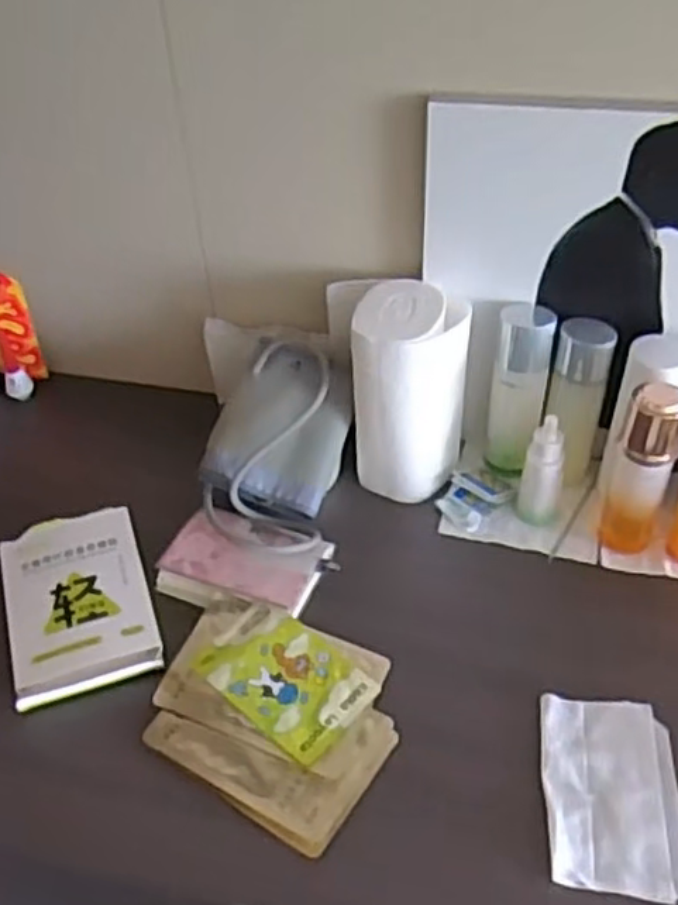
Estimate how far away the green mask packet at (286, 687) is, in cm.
70.2
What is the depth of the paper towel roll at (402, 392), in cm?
81.3
